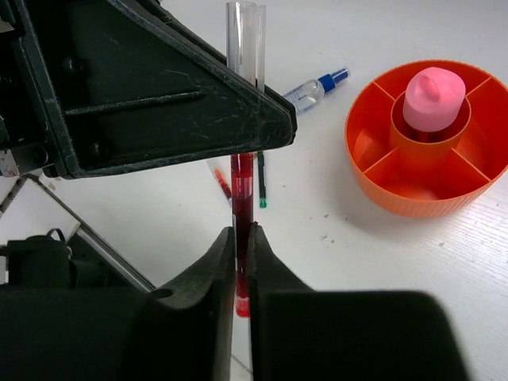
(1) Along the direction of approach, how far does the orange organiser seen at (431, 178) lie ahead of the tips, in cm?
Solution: 13.6
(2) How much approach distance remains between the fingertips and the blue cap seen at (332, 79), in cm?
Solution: 30.9
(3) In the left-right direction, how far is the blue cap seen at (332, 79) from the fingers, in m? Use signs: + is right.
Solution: +0.111
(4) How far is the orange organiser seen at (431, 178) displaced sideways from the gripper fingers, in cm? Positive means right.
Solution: +18.8
